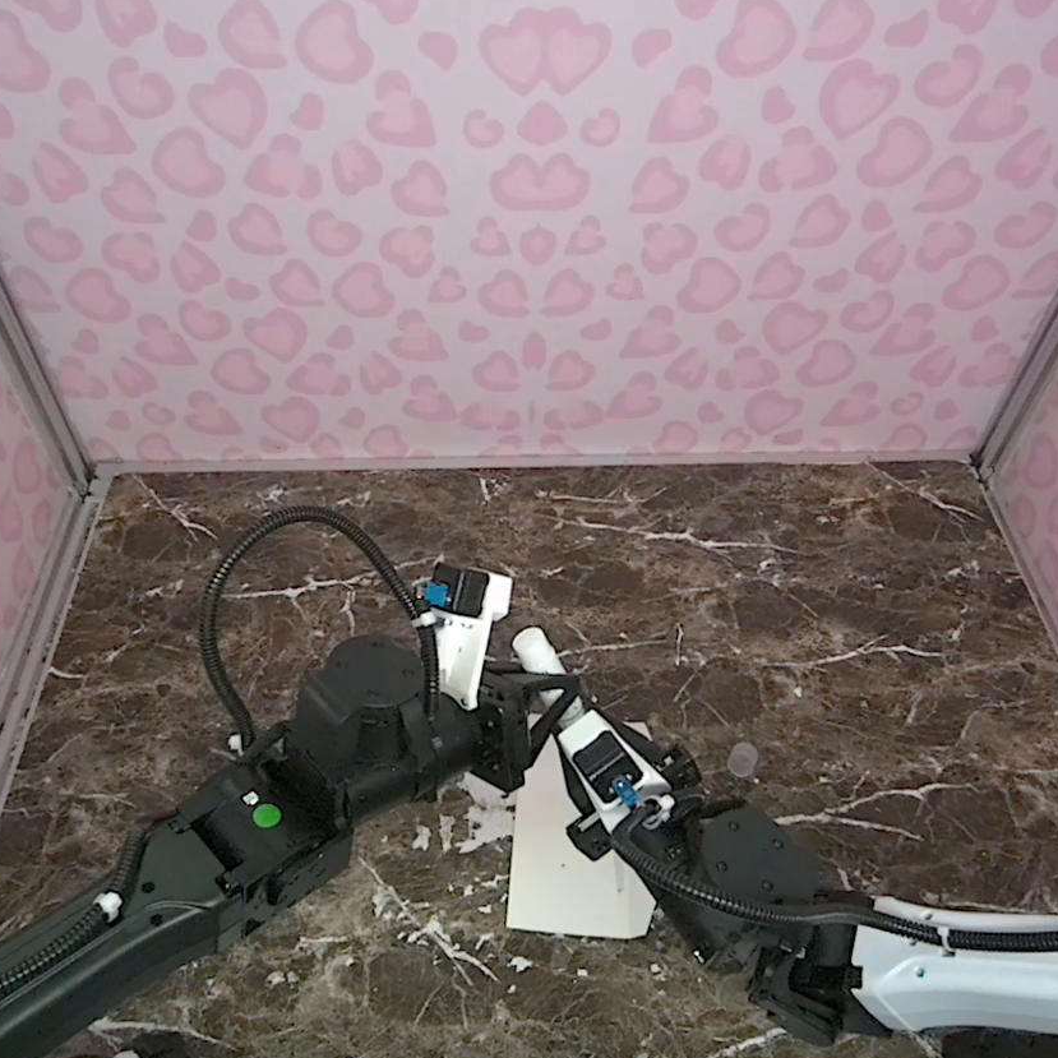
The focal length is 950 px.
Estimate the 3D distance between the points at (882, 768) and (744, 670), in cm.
16.6
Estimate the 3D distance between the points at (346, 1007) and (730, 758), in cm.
43.2
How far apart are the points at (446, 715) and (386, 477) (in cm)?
63.4
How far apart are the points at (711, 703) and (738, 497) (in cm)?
30.7
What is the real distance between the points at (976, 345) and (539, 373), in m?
0.52
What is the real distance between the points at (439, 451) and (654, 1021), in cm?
72.4
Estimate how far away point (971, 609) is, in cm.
108.2
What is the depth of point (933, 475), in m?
1.22
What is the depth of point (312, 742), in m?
0.54
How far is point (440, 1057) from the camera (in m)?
0.80
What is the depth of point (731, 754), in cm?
95.8
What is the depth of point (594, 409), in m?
1.21
